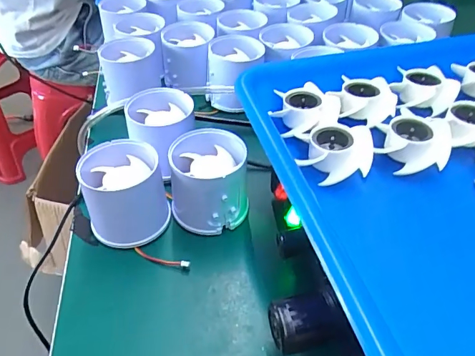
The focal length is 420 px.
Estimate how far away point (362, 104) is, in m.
0.270
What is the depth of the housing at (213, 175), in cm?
29.7
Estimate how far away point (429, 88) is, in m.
0.278
